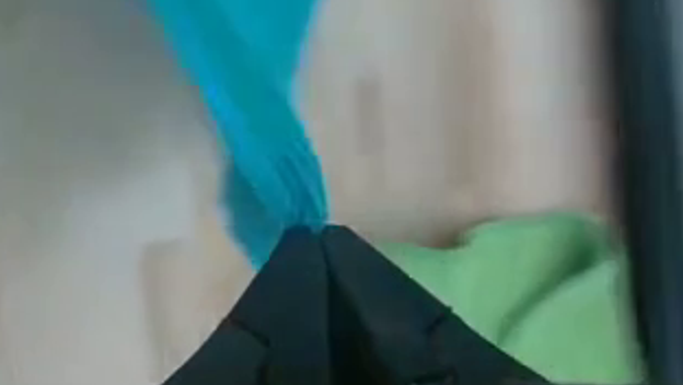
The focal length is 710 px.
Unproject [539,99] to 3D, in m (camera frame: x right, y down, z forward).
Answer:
(0.091, -0.044, 0.346)

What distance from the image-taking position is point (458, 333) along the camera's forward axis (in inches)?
2.94

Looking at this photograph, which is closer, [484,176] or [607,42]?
[484,176]

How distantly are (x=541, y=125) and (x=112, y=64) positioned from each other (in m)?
0.207

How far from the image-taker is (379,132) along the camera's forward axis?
0.965ft

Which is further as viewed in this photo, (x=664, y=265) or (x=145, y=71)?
(x=664, y=265)

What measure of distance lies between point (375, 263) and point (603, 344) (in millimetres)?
299

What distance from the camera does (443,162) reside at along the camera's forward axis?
1.030 ft

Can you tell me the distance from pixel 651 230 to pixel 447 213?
0.118m

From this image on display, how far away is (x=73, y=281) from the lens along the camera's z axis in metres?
0.225

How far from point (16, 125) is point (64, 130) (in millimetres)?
15

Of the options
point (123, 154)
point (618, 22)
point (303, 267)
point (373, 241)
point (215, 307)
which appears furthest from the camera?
point (618, 22)

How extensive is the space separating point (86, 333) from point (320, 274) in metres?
0.165

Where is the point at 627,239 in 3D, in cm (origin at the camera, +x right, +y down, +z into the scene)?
(13.8, 2.2, 37.6)

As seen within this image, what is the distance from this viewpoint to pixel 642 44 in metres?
0.361

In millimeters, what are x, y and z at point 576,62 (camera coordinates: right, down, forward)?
(112, -64, 360)

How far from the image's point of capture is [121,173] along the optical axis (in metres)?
0.233

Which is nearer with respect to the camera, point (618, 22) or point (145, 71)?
point (145, 71)

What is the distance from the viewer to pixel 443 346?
0.234 feet

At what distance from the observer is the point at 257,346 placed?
69 mm

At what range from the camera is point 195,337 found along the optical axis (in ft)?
0.826

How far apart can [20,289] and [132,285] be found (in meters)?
0.037

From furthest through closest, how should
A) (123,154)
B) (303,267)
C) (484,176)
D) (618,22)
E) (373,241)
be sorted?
(618,22) > (484,176) > (373,241) > (123,154) > (303,267)
